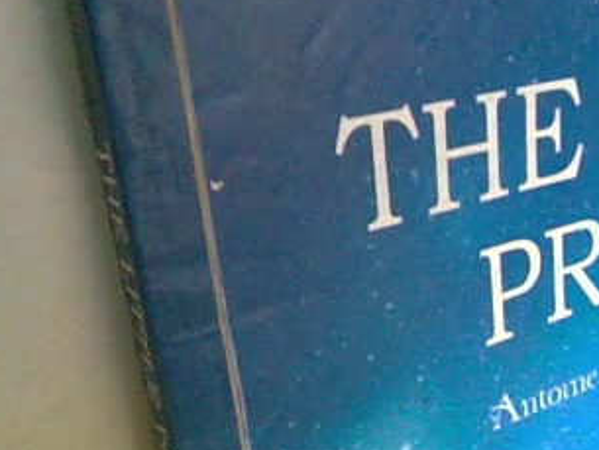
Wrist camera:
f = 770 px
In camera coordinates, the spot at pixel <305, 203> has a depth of 0.081 m.
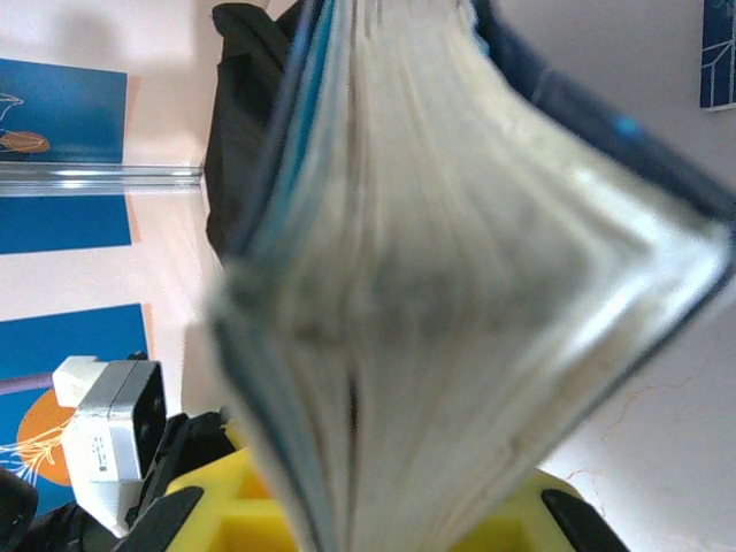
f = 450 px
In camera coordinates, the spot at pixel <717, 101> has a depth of 0.156 m.
